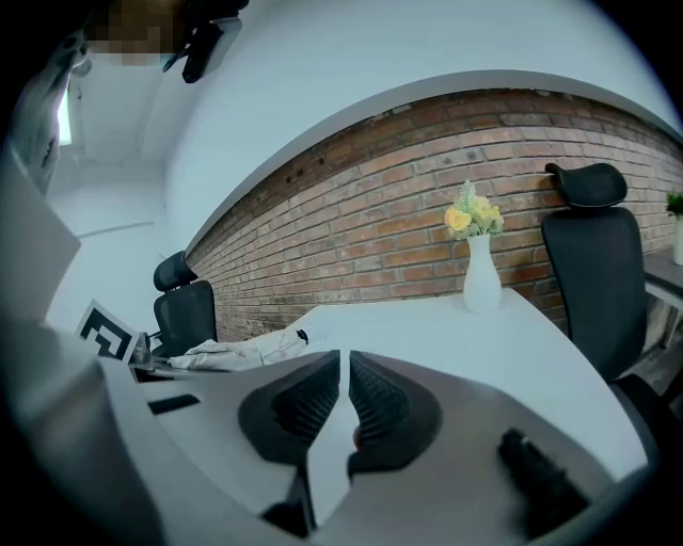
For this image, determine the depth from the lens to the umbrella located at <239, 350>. 0.182 m.
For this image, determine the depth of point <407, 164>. 0.477 m.
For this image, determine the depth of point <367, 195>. 0.565 m.
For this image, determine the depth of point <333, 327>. 0.527 m.
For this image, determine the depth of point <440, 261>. 0.510 m.
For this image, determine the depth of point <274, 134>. 0.511 m.
